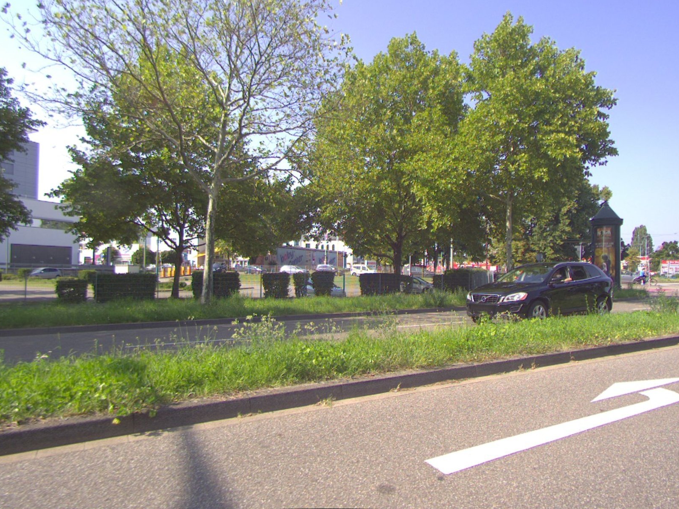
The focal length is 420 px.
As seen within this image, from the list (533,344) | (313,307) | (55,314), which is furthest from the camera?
(313,307)

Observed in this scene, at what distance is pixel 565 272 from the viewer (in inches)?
460

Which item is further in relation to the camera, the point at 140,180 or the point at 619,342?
the point at 140,180

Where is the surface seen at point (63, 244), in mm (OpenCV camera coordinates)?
(-44160, -1615, 65836)

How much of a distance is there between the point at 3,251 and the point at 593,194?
95010 mm

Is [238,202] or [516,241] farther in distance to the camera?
[516,241]

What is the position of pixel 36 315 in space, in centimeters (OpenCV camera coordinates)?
(-726, 141, 985)

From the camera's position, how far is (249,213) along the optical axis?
2289 centimetres

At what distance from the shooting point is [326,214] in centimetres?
2359

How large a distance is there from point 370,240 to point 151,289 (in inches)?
489

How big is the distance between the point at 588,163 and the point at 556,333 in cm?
1733

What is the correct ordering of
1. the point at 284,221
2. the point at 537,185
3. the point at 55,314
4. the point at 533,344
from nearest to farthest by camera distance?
the point at 533,344, the point at 55,314, the point at 537,185, the point at 284,221

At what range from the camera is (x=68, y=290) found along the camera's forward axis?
58.2 ft

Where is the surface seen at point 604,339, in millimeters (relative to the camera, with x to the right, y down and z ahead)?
(4444, 1369, 7100)

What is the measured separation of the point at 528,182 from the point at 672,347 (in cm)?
1688

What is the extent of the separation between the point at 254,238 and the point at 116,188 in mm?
7346

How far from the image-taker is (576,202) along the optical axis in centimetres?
7557

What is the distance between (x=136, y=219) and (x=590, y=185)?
80.3m

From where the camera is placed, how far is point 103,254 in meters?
72.9

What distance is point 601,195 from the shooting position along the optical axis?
2969 inches

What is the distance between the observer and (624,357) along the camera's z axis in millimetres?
6531

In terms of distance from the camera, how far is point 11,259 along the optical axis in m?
52.5

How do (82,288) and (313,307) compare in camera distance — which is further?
(82,288)
